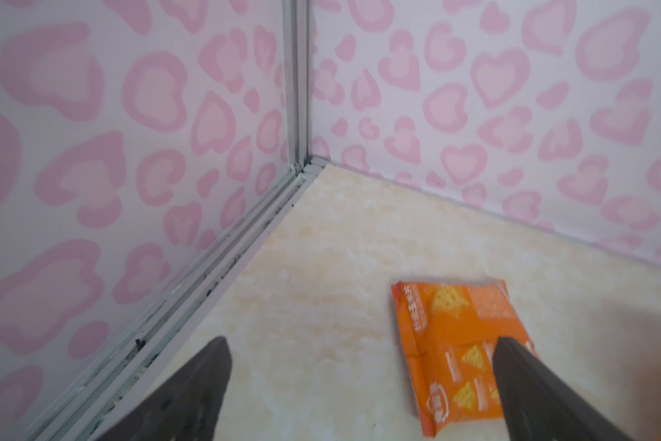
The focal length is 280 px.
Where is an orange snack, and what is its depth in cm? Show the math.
Position in the image: (454, 321)
Edges: (407, 361), (526, 333)
Size in pixels = √((526 - 407)² + (361 - 333)²) = 122 px
Real size ≈ 12.1 cm
Depth = focal length · real size / size in pixels = 280 · 12.1 / 122 = 27.8 cm
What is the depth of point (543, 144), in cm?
40.7
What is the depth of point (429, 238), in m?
0.400
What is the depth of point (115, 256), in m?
0.273
